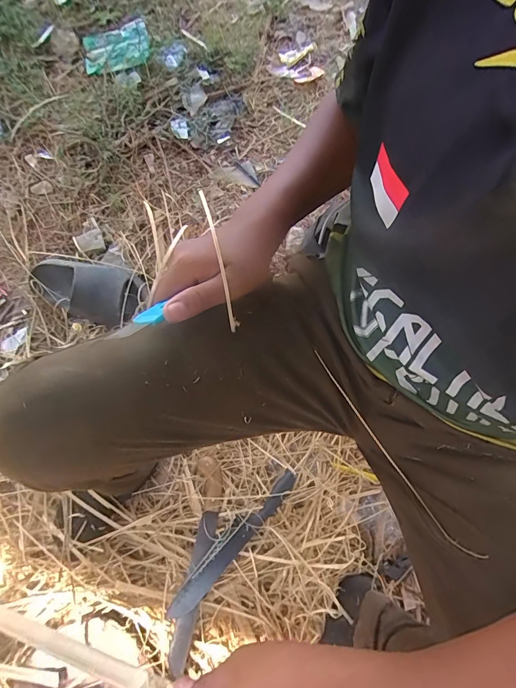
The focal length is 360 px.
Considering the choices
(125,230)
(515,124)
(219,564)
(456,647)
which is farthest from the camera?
(125,230)

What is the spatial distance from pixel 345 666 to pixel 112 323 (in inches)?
25.93

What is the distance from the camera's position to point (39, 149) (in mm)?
829

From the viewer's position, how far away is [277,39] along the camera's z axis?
0.88 metres

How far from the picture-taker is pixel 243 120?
2.765ft

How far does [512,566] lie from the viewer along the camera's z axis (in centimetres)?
30.4

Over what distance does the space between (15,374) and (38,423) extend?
0.05 metres

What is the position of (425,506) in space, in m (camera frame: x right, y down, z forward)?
(0.170, 0.165, 0.362)

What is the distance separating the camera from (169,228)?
80.0 cm

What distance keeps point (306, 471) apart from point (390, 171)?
0.57 metres

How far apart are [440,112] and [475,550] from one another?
1.147ft

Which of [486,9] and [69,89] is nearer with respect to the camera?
[486,9]

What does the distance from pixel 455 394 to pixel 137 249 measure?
708 millimetres

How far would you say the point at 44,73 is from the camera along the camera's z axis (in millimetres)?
856

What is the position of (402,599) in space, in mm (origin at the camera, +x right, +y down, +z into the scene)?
(262, 464, 652)

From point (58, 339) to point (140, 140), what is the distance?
1.593ft

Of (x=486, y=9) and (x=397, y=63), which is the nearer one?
(x=486, y=9)

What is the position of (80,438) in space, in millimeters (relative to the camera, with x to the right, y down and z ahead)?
(-142, 76, 292)

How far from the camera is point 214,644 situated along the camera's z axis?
60.8 centimetres

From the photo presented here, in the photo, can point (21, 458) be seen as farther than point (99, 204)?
No

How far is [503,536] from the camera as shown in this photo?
317 mm

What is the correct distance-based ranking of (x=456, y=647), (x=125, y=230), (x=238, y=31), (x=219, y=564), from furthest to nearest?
(x=238, y=31) → (x=125, y=230) → (x=219, y=564) → (x=456, y=647)

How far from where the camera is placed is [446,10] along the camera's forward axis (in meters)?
0.18
